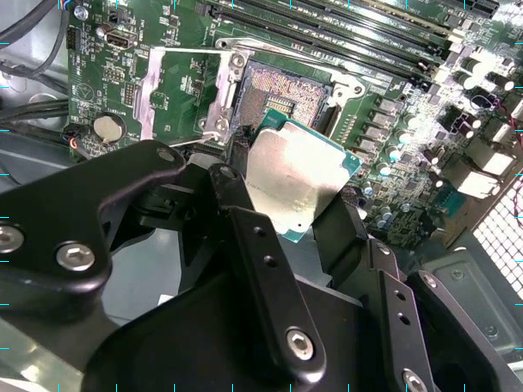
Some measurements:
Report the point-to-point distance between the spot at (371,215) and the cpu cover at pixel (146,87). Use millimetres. 204
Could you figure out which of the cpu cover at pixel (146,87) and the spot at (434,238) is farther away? spot at (434,238)
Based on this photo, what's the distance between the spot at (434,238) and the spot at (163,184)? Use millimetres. 243
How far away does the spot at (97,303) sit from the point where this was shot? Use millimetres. 65
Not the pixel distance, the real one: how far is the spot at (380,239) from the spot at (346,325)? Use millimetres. 234
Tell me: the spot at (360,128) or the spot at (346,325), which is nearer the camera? spot at (346,325)
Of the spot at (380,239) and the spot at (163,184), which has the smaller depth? spot at (163,184)
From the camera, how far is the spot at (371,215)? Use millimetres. 290
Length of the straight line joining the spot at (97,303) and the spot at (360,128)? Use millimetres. 220
